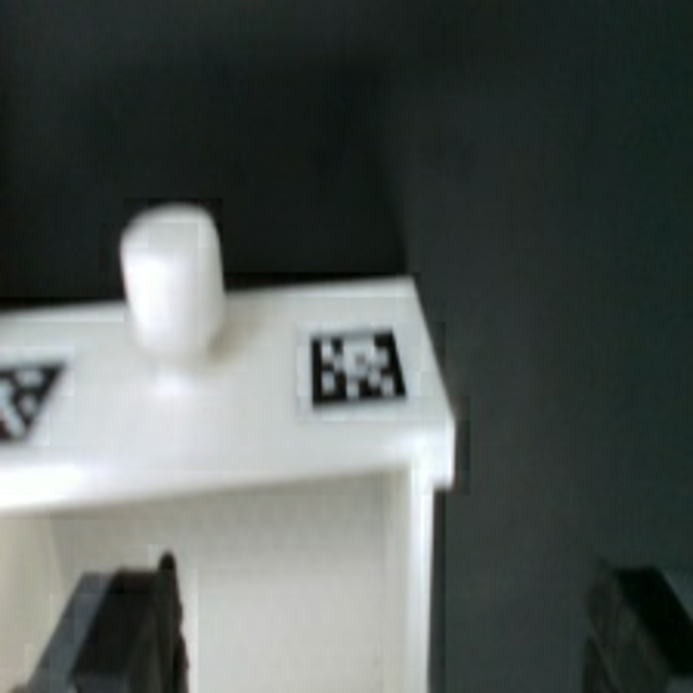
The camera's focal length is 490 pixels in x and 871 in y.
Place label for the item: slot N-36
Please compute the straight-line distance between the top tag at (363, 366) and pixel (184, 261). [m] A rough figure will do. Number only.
0.04
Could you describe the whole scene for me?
A white, rounded cylindrical object stands on top of a white piece of furniture with an open space beneath its top. Two black-and-white square-patterned markers lie on the top surface, one of them cut off by the left edge. The background is dark, and dark gripper fingers show at the bottom corners.
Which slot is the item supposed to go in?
Slot N-36
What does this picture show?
It shows a slightly blurry view from a gripper camera of a white unit with patterned markers and a rounded cylinder on top, against a dark background.
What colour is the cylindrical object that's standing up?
The cylindrical object is white.
